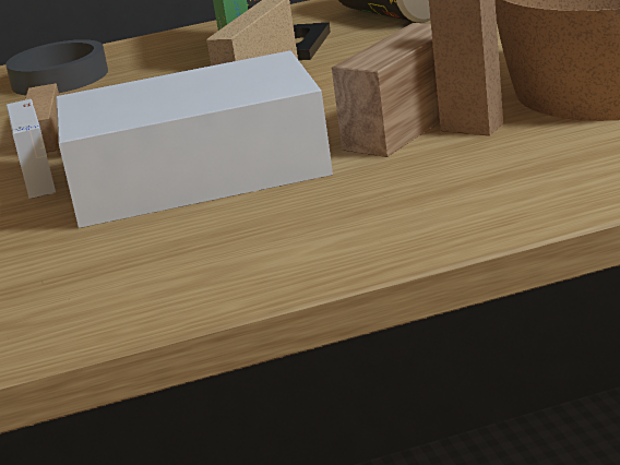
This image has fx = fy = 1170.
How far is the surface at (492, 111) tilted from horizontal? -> 89 deg
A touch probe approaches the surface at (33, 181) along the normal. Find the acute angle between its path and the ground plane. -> 0 deg
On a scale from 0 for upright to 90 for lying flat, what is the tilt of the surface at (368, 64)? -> 89 deg
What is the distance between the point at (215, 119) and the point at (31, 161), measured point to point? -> 15.3cm
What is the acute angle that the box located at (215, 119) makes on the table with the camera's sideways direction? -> 12 deg
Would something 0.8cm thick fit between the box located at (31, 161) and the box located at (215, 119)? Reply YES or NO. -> YES
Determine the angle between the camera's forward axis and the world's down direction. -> 65 deg
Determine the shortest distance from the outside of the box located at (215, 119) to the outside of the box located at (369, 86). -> 1.7cm
